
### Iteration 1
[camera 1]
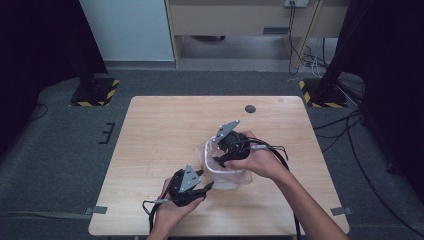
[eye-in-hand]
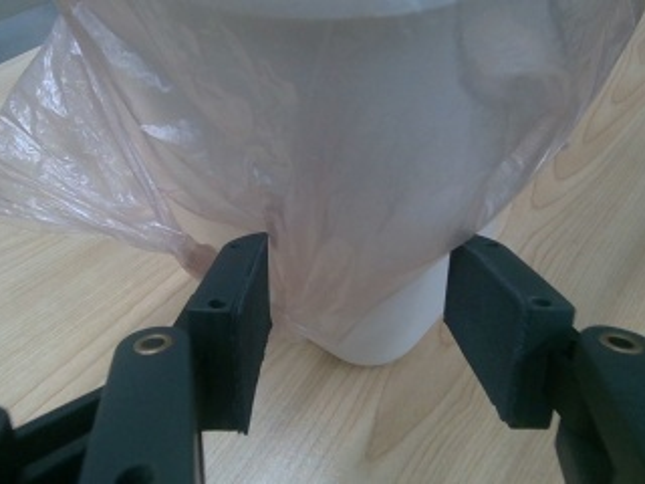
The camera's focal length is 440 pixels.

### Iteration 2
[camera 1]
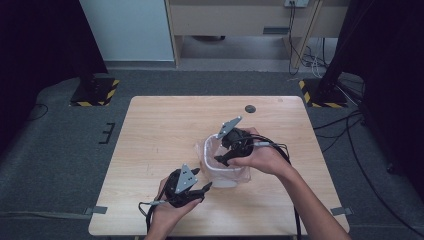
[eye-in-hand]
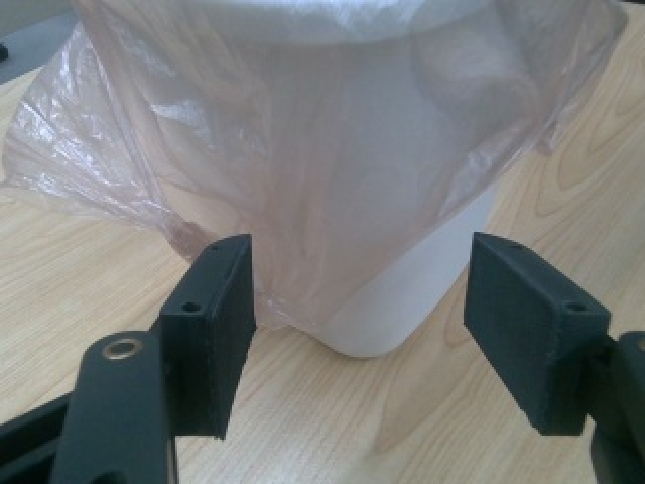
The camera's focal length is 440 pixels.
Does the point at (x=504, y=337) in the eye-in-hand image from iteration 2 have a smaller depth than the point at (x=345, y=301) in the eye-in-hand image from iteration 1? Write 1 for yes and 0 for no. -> 1
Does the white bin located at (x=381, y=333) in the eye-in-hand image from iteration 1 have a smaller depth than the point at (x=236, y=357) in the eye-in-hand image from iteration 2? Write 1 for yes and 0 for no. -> 0
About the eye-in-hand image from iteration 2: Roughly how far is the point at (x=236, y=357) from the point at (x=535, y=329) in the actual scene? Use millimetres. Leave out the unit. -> 57
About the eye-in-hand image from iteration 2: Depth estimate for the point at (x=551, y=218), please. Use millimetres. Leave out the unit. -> 243
